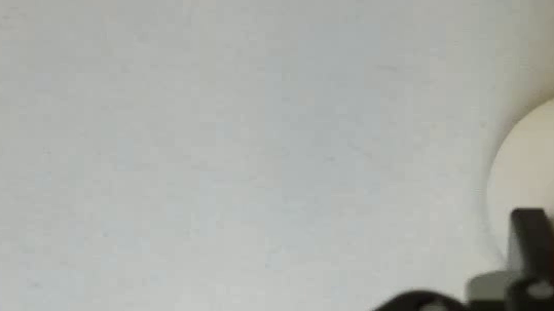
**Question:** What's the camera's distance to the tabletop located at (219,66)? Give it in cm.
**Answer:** Roughly 24.6 cm.

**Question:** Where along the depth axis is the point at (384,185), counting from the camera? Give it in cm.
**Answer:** Somewhere near 25.0 cm.

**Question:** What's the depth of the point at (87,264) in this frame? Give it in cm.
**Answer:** 25.4 cm, roughly.

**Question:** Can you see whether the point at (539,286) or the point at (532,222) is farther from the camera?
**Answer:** The farther one is the point at (532,222).

